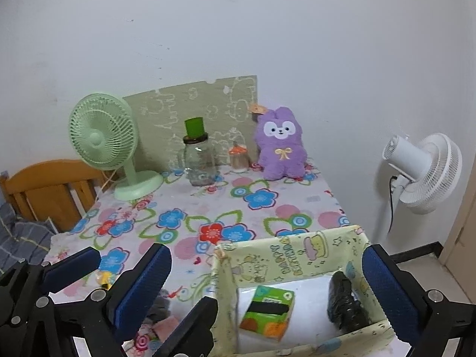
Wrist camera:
Does the purple plush bunny fail to be nearer the camera than the green tissue pack? -> yes
Which of the purple plush bunny or the green tissue pack survives longer if the picture is cropped upward from its bottom? -> the purple plush bunny
First claim: the purple plush bunny is nearer the camera than the green tissue pack. Second claim: the green tissue pack is nearer the camera than the purple plush bunny. Which is true, the first claim or the second claim? -> the second claim
Measuring in pixels up from the bottom edge of the photo, is the green tissue pack at a greater height than the purple plush bunny? -> no
